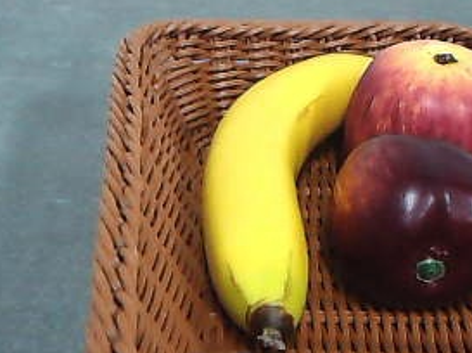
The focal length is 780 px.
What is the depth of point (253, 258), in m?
0.263
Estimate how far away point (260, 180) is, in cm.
29.7
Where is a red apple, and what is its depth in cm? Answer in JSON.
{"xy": [426, 87], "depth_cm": 32.0}
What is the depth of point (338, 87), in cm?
36.2
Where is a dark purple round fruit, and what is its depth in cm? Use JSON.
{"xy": [419, 229], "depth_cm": 27.0}
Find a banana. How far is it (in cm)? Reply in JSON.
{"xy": [256, 258], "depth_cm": 26.2}
